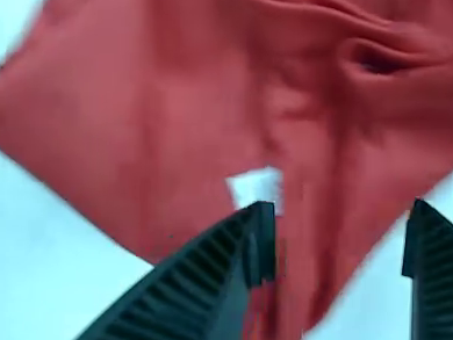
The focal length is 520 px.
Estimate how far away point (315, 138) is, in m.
0.20
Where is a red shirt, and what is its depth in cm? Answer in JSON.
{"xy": [330, 26], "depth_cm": 17.8}
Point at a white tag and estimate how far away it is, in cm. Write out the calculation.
Position in the image: (258, 185)
Edges: (232, 192), (280, 190)
Size in the image = √((280 - 232)² + (192 - 190)²) = 48 px
Physical size ≈ 1.9 cm
Depth = focal length × physical size / size in the image = 520 × 1.9 / 48 = 20.6 cm
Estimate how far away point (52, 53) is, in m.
0.18
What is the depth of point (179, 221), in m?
0.21
